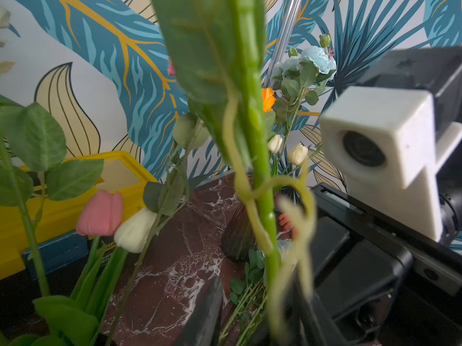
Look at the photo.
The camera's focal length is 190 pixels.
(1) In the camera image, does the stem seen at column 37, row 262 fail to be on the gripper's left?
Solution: no
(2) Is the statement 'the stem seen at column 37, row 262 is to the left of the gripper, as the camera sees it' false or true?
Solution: true
